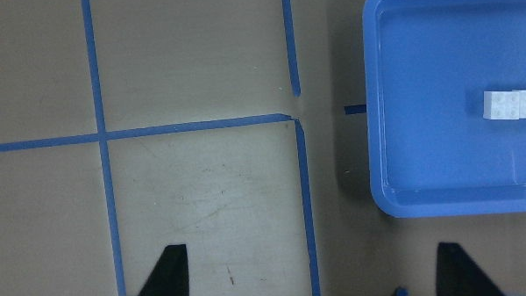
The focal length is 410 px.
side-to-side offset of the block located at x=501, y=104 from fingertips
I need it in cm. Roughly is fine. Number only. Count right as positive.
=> 24
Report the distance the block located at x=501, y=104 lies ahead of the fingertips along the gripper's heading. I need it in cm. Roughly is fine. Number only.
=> 31
